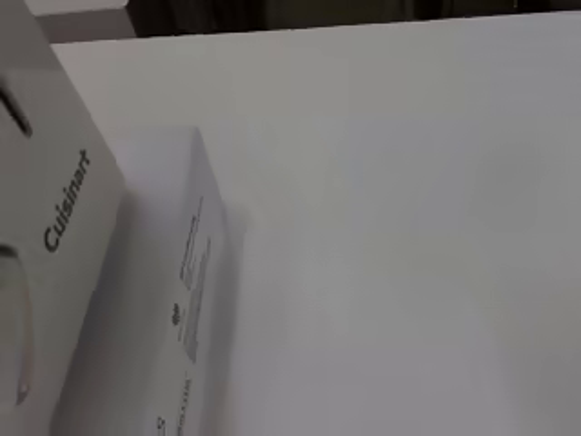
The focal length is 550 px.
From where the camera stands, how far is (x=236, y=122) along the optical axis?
1.166 ft

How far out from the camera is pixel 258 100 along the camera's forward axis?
36.8cm

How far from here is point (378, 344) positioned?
0.242 meters

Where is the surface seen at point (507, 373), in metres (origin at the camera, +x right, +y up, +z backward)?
(0.087, -0.063, -0.227)

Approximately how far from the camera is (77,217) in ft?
0.619

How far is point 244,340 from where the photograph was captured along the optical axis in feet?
0.823

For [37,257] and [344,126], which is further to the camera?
[344,126]

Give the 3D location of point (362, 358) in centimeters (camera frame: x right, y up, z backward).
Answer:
(3.0, -6.1, -23.8)

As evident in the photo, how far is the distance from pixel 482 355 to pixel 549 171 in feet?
0.389

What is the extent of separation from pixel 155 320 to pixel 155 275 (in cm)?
1.9

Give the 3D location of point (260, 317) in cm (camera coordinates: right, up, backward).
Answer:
(-1.5, -4.6, -25.8)

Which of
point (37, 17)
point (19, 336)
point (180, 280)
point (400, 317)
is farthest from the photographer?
point (37, 17)

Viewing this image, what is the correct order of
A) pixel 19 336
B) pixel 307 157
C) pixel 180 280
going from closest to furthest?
1. pixel 19 336
2. pixel 180 280
3. pixel 307 157

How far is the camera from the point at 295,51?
15.79 inches

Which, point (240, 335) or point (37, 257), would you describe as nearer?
point (37, 257)

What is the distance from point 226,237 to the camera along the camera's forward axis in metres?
0.292

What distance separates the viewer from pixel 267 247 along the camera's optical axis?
28.4cm

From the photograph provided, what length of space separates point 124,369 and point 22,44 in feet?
0.354

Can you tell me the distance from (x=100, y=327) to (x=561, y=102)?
0.286m

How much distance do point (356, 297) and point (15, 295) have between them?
0.152 m

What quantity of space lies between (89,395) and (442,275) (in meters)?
0.162

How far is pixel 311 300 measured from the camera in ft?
0.854

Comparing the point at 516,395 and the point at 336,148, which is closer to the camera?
the point at 516,395
